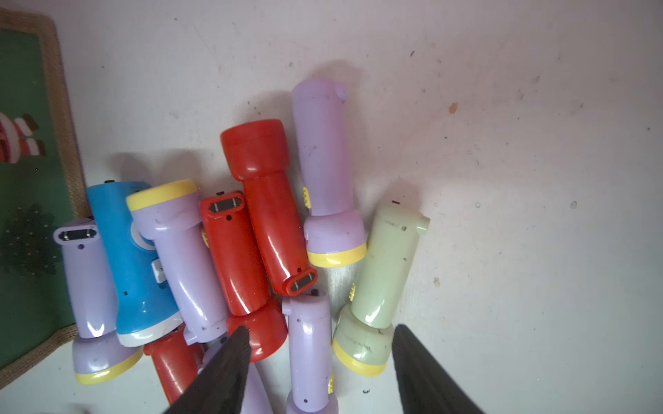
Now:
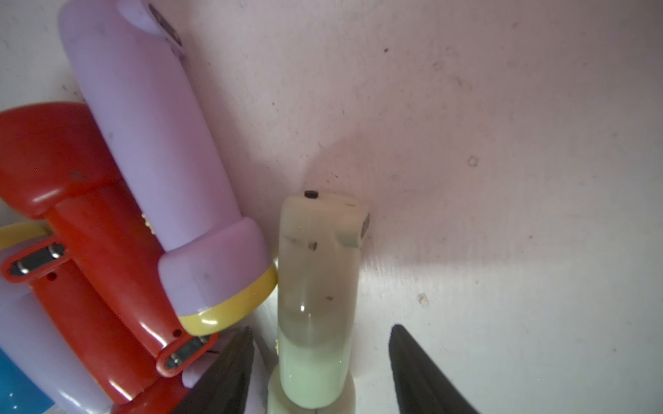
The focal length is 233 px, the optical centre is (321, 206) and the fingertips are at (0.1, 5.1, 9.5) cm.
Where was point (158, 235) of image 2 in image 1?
[310, 207]
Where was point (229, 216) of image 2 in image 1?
[352, 206]
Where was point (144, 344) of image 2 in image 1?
[272, 274]
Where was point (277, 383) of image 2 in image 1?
[349, 314]
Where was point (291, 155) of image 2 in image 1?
[381, 178]
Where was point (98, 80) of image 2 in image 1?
[314, 119]
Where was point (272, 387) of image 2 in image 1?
[345, 317]
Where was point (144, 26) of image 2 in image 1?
[342, 97]
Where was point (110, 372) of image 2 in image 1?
[239, 290]
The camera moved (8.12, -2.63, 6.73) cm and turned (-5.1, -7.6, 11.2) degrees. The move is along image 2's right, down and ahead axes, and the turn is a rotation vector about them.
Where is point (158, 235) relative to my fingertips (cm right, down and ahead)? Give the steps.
In image 1: (310, 207)
Lens distortion: small
Without the rotation = (310, 207) rotated by (5.1, 7.6, -11.2) degrees = (339, 185)
Parallax in x = 339 - 158 = 181 px
Pixels from centre = 339 - 321 = 18 px
Depth = (focal length * move right - pixels from centre * move ahead) / parallax = (233 * 8.12 - 18 * 6.73) / 181 = (1891.96 - 121.14) / 181 = 1770.82 / 181 = 9.8 cm
Right of the camera = (x - centre x) * depth / focal length = (158 - 321) * 9.8 / 233 = -6.9 cm
Down from the camera = (y - centre y) * depth / focal length = (235 - 206) * 9.8 / 233 = 1.2 cm
Offset = (right, down, depth) - fingertips = (-6.9, 1.2, 9.8) - (0.1, 5.1, 9.5) = (-7.0, -3.9, 0.3) cm
If I closed now, would that point be between the fingertips? no
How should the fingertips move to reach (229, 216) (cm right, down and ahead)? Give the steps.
In image 1: (352, 206)
Lens distortion: small
Without the rotation = (352, 206) rotated by (5.1, 7.6, -11.2) degrees = (382, 176)
Parallax in x = 382 - 229 = 153 px
Pixels from centre = 382 - 321 = 61 px
Depth = (focal length * move right - pixels from centre * move ahead) / parallax = (233 * 8.12 - 61 * 6.73) / 153 = (1891.96 - 410.53) / 153 = 1481.43 / 153 = 9.7 cm
Right of the camera = (x - centre x) * depth / focal length = (229 - 321) * 9.7 / 233 = -3.8 cm
Down from the camera = (y - centre y) * depth / focal length = (216 - 206) * 9.7 / 233 = 0.4 cm
Offset = (right, down, depth) - fingertips = (-3.8, 0.4, 9.7) - (0.1, 5.1, 9.5) = (-3.9, -4.7, 0.2) cm
If I closed now, would that point be between the fingertips? no
